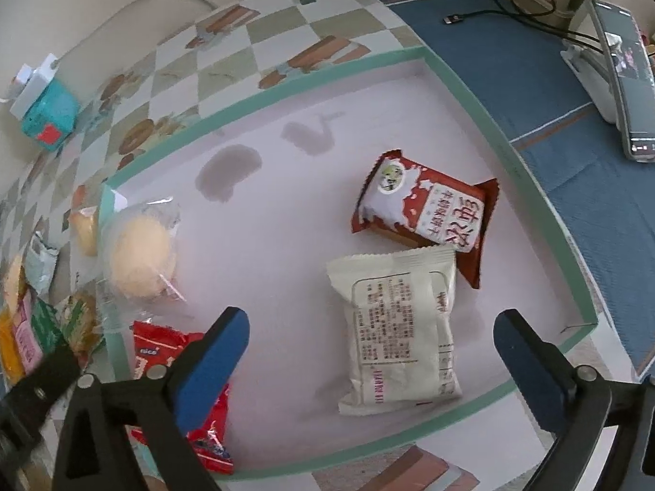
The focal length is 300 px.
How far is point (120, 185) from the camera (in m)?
0.182
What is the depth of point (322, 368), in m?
0.151
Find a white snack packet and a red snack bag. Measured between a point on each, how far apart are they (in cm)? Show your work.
White snack packet: pixel (399, 297), depth: about 13.7 cm
Red snack bag: pixel (410, 202), depth: about 15.5 cm
Difference across the image: about 4.7 cm
Depth difference = 15.5 - 13.7 = 1.8 cm
Straight-line distance = sqrt(difference across the image^2 + depth difference^2) = sqrt(4.7^2 + 1.8^2) = 5.0 cm
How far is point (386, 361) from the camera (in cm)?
13.1
